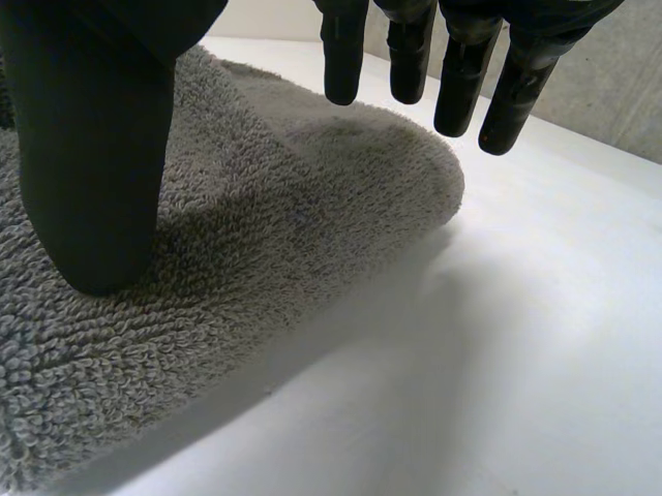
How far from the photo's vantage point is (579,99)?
553 millimetres

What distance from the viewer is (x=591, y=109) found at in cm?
54.5

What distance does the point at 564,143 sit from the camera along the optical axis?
51.8 cm

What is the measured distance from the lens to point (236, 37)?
28.10 inches

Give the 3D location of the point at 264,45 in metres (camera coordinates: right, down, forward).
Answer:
(-0.108, -0.342, 0.697)

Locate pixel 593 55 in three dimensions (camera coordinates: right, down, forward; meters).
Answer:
(0.349, -0.249, 0.529)

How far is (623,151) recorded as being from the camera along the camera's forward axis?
52.2 centimetres

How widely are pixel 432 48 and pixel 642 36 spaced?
30.4 centimetres

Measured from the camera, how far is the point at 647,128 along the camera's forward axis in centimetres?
50.6

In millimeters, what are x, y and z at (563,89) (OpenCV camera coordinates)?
(330, -218, 565)

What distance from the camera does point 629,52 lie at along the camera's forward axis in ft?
1.643

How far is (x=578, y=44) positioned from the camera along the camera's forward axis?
0.539m

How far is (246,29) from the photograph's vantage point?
2.360 feet

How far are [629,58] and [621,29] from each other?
3.7cm
